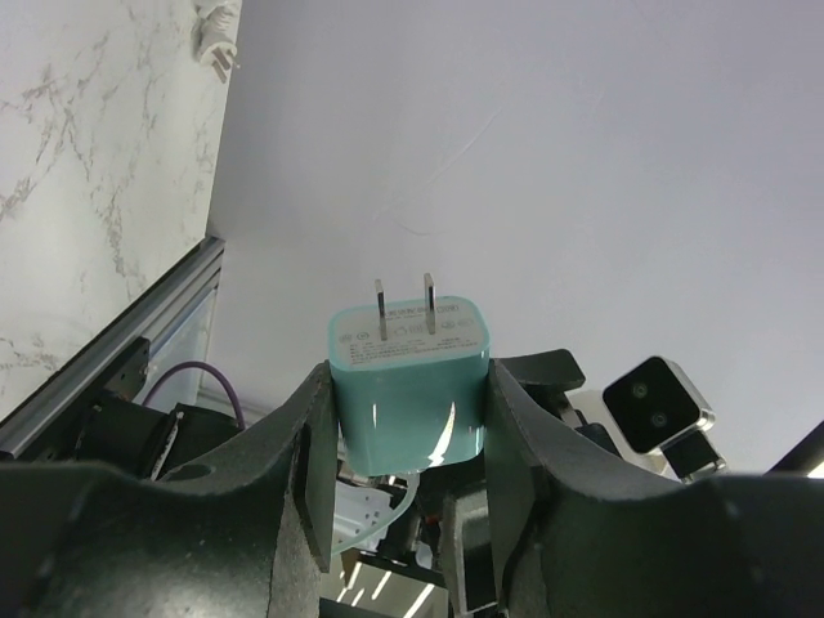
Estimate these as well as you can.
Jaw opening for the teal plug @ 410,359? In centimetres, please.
3.9 cm

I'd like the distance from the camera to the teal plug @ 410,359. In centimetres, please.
12.3 cm

